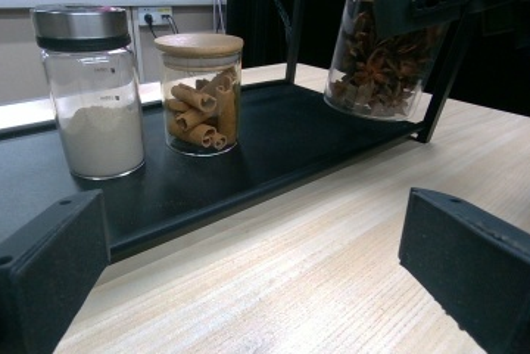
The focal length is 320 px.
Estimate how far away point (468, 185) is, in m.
0.26
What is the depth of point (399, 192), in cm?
24.7
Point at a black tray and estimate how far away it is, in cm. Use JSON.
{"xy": [8, 176], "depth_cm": 24.3}
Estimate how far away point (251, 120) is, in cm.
34.7
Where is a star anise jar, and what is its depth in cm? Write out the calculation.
Pixel: (380, 67)
Edges: (336, 46), (428, 77)
Apparent size = sqrt((428 - 336)^2 + (77 - 46)^2) = 97 px
Actual size ≈ 6.7 cm
Distance = focal length * actual size / apparent size = 320 * 6.7 / 97 = 22.1 cm
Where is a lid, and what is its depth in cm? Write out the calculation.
Pixel: (75, 27)
Edges: (34, 28), (127, 28)
Apparent size = 127 - 34 = 93 px
Actual size ≈ 5.5 cm
Distance = focal length * actual size / apparent size = 320 * 5.5 / 93 = 18.9 cm
